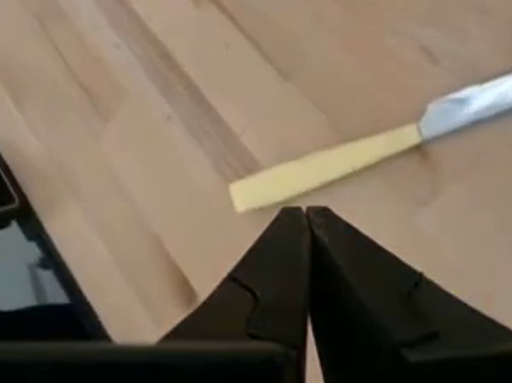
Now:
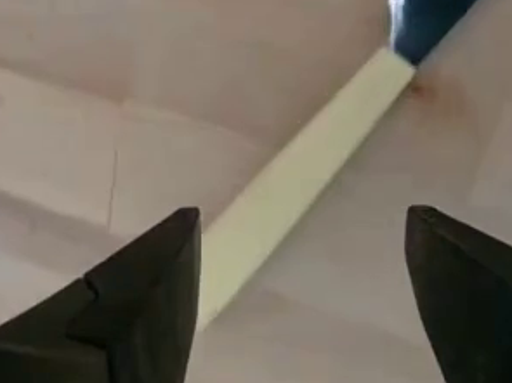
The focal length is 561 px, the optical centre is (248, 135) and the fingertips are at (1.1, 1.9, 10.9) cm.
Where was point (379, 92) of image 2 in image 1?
[400, 142]
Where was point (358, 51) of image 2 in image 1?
[403, 119]
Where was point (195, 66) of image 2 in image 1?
[329, 83]
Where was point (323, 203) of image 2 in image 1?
[347, 180]
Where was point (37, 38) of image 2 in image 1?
[265, 29]
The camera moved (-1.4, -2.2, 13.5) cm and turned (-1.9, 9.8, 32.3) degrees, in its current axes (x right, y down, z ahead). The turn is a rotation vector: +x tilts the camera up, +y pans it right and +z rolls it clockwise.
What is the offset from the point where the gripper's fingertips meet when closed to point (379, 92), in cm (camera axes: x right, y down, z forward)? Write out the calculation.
Same point in image 1: (400, 142)
Lens distortion: small
With the camera's turn undone = (400, 142) rotated by (1.9, -9.8, -32.3) degrees = (282, 70)
Parallax in x = 282 − 379 = -97 px
Pixels from centre = 282 − 248 = 34 px
Depth = (focal length × move right − pixels from centre × move ahead) ÷ parallax = (561 × (-1.4) − 34 × 13.5) ÷ (-97) = (-785.4 − 459) ÷ (-97) = -1244.4 ÷ (-97) = 12.8 cm
Right of the camera = (x − centre x) × depth ÷ focal length = (379 − 248) × 12.8 ÷ 561 = 3.0 cm
Down from the camera = (y − centre y) × depth ÷ focal length = (92 − 135) × 12.8 ÷ 561 = -1.0 cm
From the fingertips = (right, down, depth) − fingertips = (3.0, -1.0, 12.8) − (1.1, 1.9, 10.9) = (1.9, -2.9, 1.9) cm
Between the fingers? no
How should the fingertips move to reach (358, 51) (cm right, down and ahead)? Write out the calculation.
Same point in image 1: (403, 119)
Lens distortion: small
With the camera's turn undone = (403, 119) rotated by (1.9, -9.8, -32.3) degrees = (272, 50)
Parallax in x = 272 − 358 = -86 px
Pixels from centre = 272 − 248 = 24 px
Depth = (focal length × move right − pixels from centre × move ahead) ÷ parallax = (561 × (-1.4) − 24 × 13.5) ÷ (-86) = (-785.4 − 324) ÷ (-86) = -1109.4 ÷ (-86) = 12.9 cm
Right of the camera = (x − centre x) × depth ÷ focal length = (358 − 248) × 12.9 ÷ 561 = 2.5 cm
Down from the camera = (y − centre y) × depth ÷ focal length = (51 − 135) × 12.9 ÷ 561 = -1.9 cm
From the fingertips = (right, down, depth) − fingertips = (2.5, -1.9, 12.9) − (1.1, 1.9, 10.9) = (1.4, -3.8, 2.0) cm
Between the fingers? no
